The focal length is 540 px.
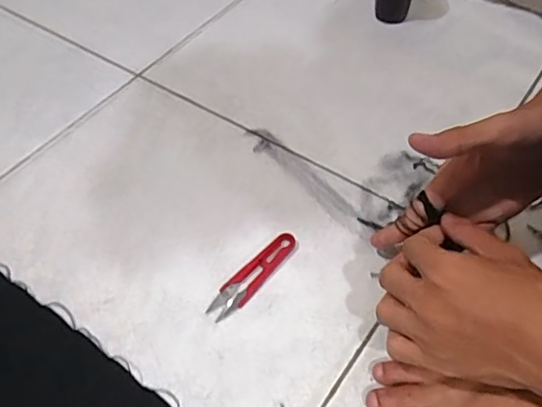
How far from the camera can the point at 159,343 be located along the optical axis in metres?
0.435

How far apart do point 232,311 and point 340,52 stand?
0.385 m

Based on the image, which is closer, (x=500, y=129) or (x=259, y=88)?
(x=500, y=129)

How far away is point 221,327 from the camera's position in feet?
1.450

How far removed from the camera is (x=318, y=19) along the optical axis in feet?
2.360

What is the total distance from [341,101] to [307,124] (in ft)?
0.193

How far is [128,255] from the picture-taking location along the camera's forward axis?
49.0 centimetres

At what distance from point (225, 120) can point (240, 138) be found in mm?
31

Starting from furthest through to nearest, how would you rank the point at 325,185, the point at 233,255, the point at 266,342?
1. the point at 325,185
2. the point at 233,255
3. the point at 266,342

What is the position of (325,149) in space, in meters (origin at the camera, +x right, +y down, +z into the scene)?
(0.057, -0.057, 0.565)

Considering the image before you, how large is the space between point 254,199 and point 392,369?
0.208 meters

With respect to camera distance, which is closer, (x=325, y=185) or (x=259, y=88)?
(x=325, y=185)

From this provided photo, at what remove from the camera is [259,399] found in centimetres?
40.6

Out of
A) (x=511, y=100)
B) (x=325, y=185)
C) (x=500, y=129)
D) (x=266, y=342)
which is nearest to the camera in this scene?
(x=500, y=129)

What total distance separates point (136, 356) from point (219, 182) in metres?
0.190

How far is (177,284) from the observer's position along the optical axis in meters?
0.468

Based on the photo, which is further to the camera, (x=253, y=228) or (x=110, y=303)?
(x=253, y=228)

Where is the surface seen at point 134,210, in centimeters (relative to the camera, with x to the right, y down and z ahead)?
(-13.3, 0.7, 52.2)

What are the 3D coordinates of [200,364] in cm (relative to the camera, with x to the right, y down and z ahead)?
(-5.6, 12.7, 42.3)

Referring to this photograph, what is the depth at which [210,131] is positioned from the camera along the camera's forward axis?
1.905 feet

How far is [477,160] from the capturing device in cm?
37.3

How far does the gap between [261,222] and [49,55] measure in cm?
36.5

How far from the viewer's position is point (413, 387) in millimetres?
392
